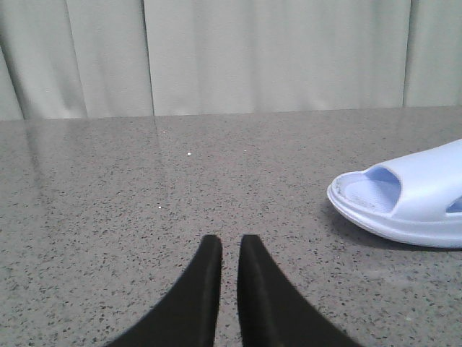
### By how much, and which way, is the slipper located at (407, 202) off to the side of the gripper?
Right: 127 mm.

### How much does the wrist need to advance for the fingertips to be even with the slipper located at (407, 202)?
128 mm.

